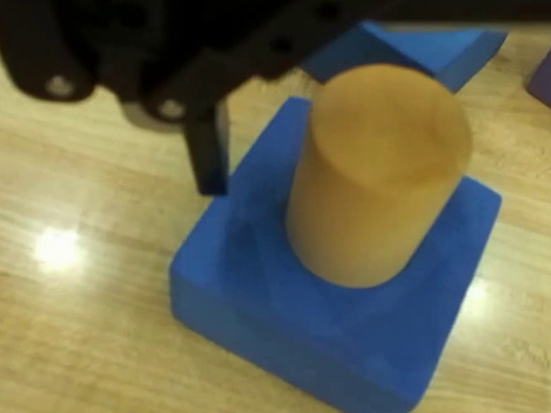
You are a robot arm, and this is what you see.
Query: At what distance from the camera does the surface at <379, 304> appear? Roughly is fine. Don't use digits.
Result: One hundred eighty millimetres.
Query: At what distance from the camera does the surface at <269, 291> appear? Roughly is fine. Don't use digits.
Result: One hundred seventy-eight millimetres.
Query: At what distance from the camera does the surface at <425, 343> appear? Roughly is fine. Don't use digits.
Result: One hundred seventy-six millimetres.
Query: At what distance from the camera does the surface at <265, 241> appear? Roughly is fine. Don't use digits.
Result: One hundred eighty-six millimetres.
Query: At what distance from the camera does the surface at <374, 317> appear? Roughly is fine. Don't use digits.
Result: One hundred seventy-eight millimetres.
Query: At what distance from the camera does the surface at <278, 393> appear? Roughly is fine. Don't use digits.
Result: Two hundred three millimetres.
